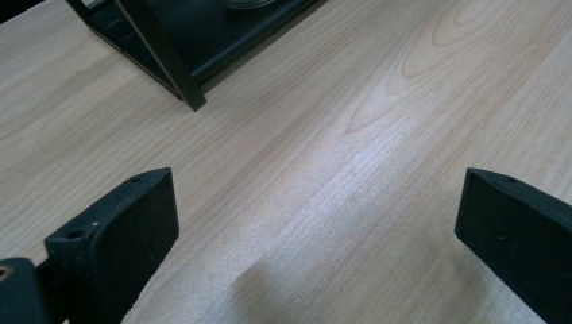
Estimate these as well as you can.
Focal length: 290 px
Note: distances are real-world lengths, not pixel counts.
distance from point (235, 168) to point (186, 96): 5.7cm
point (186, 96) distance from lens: 16.7cm
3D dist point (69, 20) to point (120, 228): 35.6cm
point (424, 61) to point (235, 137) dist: 10.8cm
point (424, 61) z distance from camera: 15.5cm
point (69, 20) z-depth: 31.3cm
